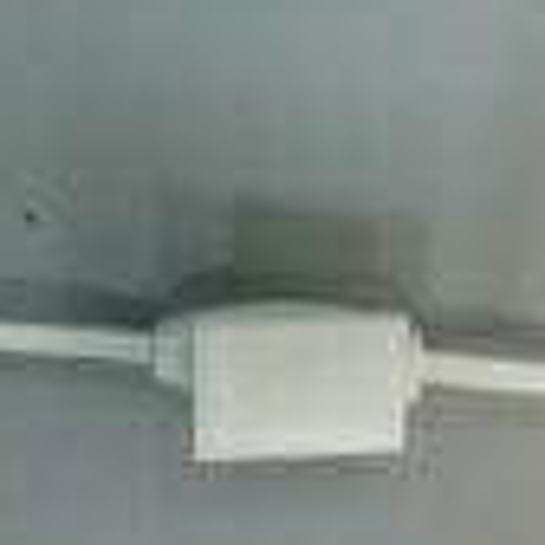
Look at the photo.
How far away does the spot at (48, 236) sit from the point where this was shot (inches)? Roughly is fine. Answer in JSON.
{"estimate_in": 9}

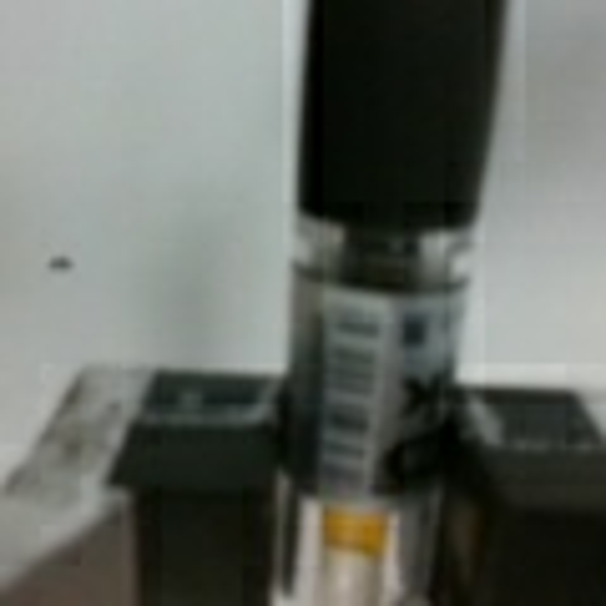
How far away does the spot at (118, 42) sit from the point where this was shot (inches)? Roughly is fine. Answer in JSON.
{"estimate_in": 4}

